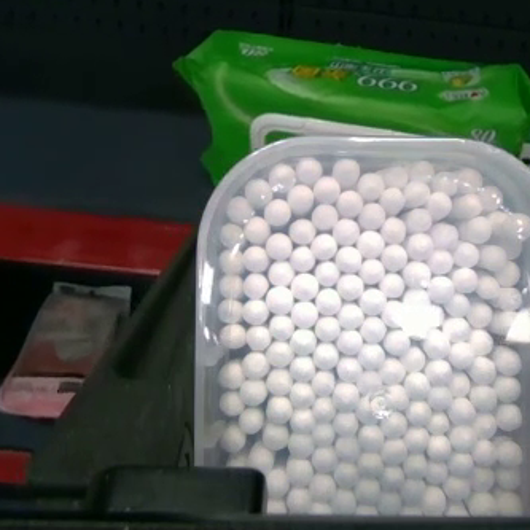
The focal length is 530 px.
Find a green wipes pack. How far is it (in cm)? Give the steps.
Location: (284, 86)
Endpoints: (203, 108), (527, 77)
Apparent span = √((527 − 203)² + (108 − 77)²) = 325 px
Actual span ≈ 19.6 cm
Distance = focal length × actual span / apparent span = 530 × 19.6 / 325 = 32.0 cm
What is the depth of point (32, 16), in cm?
57.3
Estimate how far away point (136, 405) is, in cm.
7.8
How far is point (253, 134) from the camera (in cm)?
30.7
